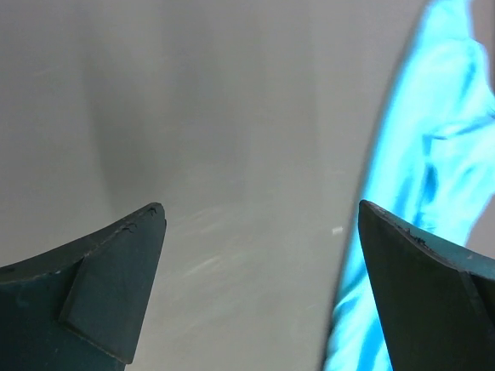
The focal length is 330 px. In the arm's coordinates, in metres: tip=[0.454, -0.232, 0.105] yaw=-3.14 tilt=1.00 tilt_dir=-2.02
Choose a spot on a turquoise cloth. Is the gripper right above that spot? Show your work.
Turquoise cloth: at (449, 143)
Where the gripper would land: (191, 195)
Offset right in the picture ≈ 0.290 m
Offset up in the picture ≈ 0.042 m
Picture right, in the arm's axes = (cos(yaw), sin(yaw)) = (cos(-3.14), sin(-3.14)) = (-1.000, -0.002)
Picture up, in the arm's axes = (-sin(yaw), cos(yaw)) = (0.002, -1.000)
Move = offset right × picture right + offset up × picture up = 0.290 × (-1.000, -0.002) + 0.042 × (0.002, -1.000) = (-0.290, -0.043) m
Goal = tip + move = (0.454, -0.232) + (-0.290, -0.043) = (0.164, -0.275) m
Distance to move = √((-0.290)² + (-0.043)²) = 0.293 m
Lined up (within 0.02 m)? 0.293 ≥ 0.02, so no
